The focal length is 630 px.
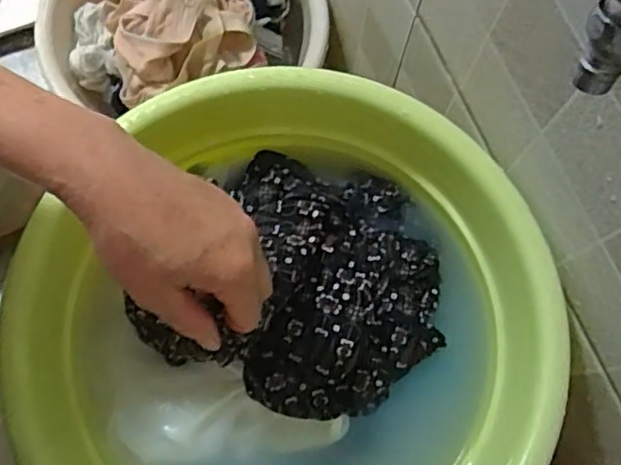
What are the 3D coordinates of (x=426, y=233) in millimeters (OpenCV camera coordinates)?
(92, 1, 501)

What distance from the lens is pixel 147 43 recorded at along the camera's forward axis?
0.624 metres

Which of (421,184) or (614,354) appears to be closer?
(614,354)

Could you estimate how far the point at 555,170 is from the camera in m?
0.398

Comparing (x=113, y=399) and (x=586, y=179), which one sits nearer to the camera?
(x=586, y=179)

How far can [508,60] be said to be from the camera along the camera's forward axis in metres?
0.401

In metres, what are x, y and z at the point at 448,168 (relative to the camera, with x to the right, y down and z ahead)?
(0.099, -0.046, 0.451)

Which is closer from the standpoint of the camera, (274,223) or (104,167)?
(104,167)

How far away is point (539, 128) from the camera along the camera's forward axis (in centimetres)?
39.6

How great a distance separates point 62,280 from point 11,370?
0.214 ft

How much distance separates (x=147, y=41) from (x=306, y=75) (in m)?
0.253

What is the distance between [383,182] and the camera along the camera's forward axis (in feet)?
1.689

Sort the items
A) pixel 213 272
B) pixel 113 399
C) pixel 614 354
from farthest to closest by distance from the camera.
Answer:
pixel 113 399, pixel 614 354, pixel 213 272

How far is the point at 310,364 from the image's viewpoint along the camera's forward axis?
1.412ft

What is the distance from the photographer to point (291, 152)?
0.513m

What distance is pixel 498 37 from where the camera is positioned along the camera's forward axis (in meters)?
0.402

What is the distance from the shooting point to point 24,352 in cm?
40.1

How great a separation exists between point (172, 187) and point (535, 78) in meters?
0.228

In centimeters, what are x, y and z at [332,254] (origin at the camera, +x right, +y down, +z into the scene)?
(1.5, 1.6, 44.9)

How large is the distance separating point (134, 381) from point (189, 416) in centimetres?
4.9

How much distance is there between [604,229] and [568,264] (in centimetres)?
5.7

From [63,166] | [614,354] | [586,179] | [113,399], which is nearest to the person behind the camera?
[63,166]

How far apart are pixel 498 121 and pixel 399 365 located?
187mm
